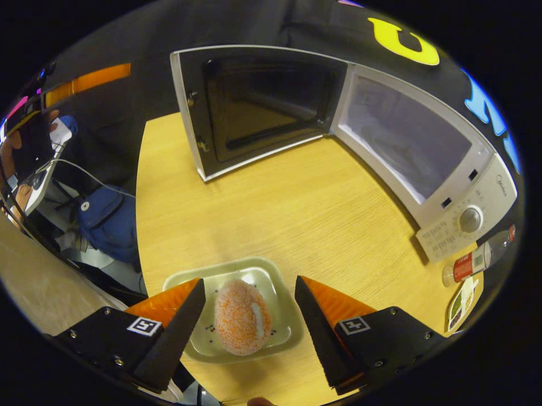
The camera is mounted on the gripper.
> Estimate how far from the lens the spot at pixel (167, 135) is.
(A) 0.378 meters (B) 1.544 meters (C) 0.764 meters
(A) 0.378 meters
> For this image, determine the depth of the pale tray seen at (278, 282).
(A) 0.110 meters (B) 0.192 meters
(B) 0.192 meters
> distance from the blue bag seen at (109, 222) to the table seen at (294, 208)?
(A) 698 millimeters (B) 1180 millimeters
(A) 698 millimeters
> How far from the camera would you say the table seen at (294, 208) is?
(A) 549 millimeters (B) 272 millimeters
(B) 272 millimeters
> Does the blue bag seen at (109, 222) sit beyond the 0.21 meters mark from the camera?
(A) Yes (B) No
(A) Yes
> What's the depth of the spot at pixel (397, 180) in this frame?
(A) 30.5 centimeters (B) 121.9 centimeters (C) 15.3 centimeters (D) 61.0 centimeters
(A) 30.5 centimeters
